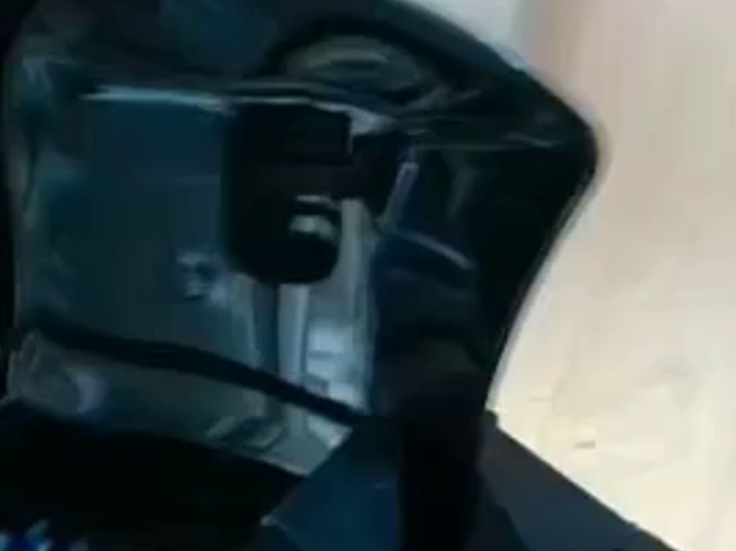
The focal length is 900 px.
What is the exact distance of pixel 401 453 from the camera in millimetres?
93

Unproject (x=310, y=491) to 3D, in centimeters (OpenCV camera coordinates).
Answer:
(-0.5, 2.0, 8.0)

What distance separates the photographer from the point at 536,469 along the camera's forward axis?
0.086 meters

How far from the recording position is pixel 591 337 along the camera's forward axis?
16.2 centimetres

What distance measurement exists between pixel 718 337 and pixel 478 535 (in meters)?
0.090

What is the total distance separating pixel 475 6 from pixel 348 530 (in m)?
0.102

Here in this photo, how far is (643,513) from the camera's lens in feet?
0.561

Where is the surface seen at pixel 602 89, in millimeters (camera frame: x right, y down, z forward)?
(38, -30, 149)

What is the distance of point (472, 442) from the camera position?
0.094m

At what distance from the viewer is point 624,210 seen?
0.505 feet

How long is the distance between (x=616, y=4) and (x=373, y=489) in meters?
0.097

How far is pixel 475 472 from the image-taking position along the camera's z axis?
8.6cm

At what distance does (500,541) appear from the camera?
7.7 cm

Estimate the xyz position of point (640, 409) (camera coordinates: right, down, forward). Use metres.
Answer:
(0.050, 0.025, 0.164)

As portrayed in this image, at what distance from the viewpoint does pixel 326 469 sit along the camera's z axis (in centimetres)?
8.5
